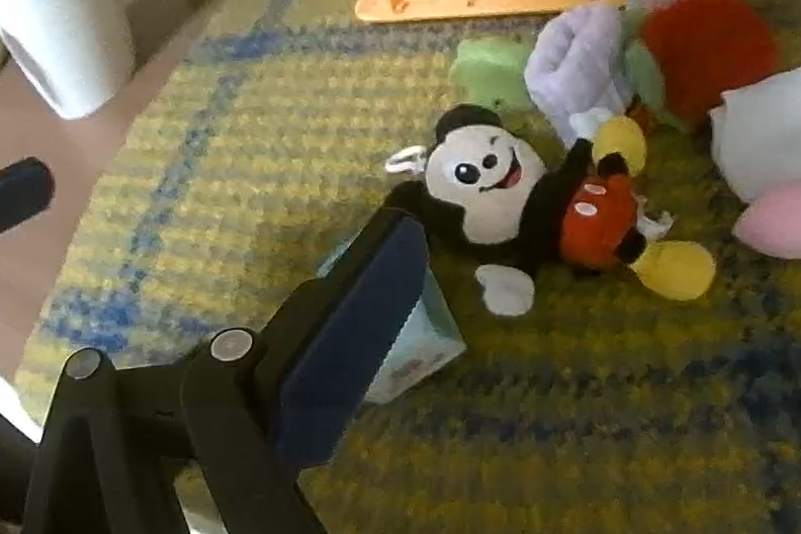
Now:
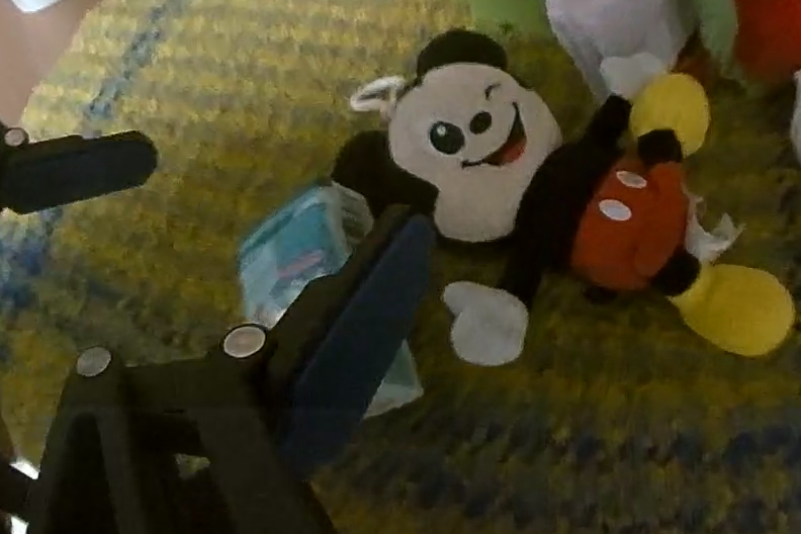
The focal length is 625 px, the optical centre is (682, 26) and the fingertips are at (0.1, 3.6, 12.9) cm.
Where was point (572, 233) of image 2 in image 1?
[559, 227]
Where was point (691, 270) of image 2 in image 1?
[641, 244]
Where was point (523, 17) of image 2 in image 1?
[509, 93]
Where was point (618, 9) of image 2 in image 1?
[577, 79]
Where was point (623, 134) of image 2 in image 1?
[588, 163]
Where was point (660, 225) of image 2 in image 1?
[617, 216]
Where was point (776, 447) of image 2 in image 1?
[718, 368]
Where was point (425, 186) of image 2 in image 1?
[455, 208]
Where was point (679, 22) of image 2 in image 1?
[623, 85]
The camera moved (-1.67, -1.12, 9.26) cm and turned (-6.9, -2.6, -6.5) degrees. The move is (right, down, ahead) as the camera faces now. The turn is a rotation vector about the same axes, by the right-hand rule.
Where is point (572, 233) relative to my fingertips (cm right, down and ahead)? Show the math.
Same point in image 1: (559, 227)
Lens distortion: small
Corrected for the turn = (559, 227) rotated by (6.9, 2.6, 6.5) degrees = (574, 133)
Disparity in y = 133 - 233 = -100 px
Pixels from centre = 133 - 26 = 107 px
Depth = (focal length * move down - pixels from centre * move ahead) / disparity = (625 * (-1.12) - 107 * 9.26) / (-100) = (-700 - 990.82) / (-100) = -1690.82 / (-100) = 16.9 cm
Right of the camera ≈ -3.1 cm
Down from the camera ≈ 5.9 cm
From the fingertips = (right, down, depth) - fingertips = (-3.1, 5.9, 16.9) - (0.1, 3.6, 12.9) = (-3.2, 2.3, 4.0) cm
Between the fingers? no
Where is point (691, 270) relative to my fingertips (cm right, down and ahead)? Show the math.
Same point in image 1: (641, 244)
Lens distortion: small
Corrected for the turn = (641, 244) rotated by (6.9, 2.6, 6.5) degrees = (651, 158)
Disparity in y = 158 - 270 = -112 px
Pixels from centre = 158 - 26 = 132 px
Depth = (focal length * move down - pixels from centre * move ahead) / disparity = (625 * (-1.12) - 132 * 9.26) / (-112) = (-700 - 1222.32) / (-112) = -1922.32 / (-112) = 17.2 cm
Right of the camera ≈ 0.3 cm
Down from the camera ≈ 7.0 cm
From the fingertips = (right, down, depth) - fingertips = (0.3, 7.0, 17.2) - (0.1, 3.6, 12.9) = (0.2, 3.4, 4.3) cm
Between the fingers? no
